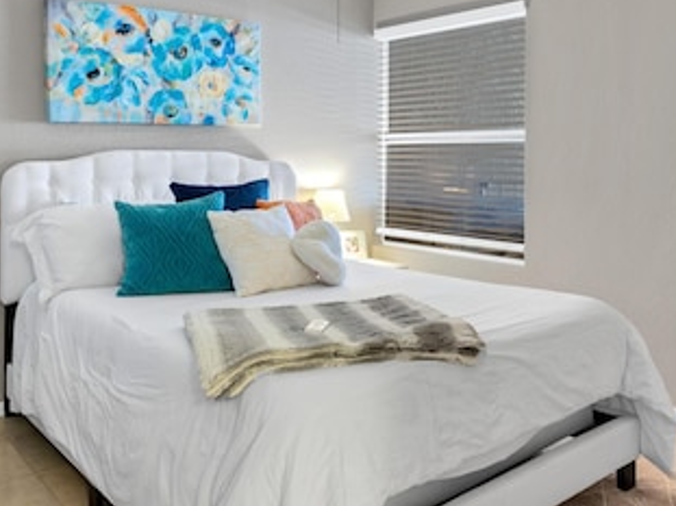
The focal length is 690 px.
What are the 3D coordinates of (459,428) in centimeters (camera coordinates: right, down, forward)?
(32, 45, 190)

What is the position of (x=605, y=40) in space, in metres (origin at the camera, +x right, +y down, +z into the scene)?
(1.34, -1.07, 3.37)

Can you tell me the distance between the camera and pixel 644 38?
322cm

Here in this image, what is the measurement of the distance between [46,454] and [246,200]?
139cm

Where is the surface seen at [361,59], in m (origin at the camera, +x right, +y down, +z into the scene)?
(0.16, -1.31, 4.56)

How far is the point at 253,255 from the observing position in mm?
2756

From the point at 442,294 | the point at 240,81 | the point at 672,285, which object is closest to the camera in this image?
the point at 442,294

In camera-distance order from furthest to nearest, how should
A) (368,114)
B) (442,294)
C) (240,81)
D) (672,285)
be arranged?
(368,114)
(240,81)
(672,285)
(442,294)

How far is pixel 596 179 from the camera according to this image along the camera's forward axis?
351 centimetres

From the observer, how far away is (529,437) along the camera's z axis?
7.21ft

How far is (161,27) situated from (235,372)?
7.98 feet

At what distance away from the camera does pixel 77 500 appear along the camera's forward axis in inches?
102

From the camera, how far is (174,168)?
3610 mm

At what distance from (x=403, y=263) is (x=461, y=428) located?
2.73m

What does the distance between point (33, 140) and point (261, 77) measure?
1.36 m

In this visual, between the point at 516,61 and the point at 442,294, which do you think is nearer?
the point at 442,294

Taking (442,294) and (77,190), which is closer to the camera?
(442,294)

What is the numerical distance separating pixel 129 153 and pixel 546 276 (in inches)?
90.5

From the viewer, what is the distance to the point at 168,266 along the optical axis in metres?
2.73

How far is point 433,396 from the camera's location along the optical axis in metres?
1.84

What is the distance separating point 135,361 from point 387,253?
112 inches

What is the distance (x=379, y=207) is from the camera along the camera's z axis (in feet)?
15.9
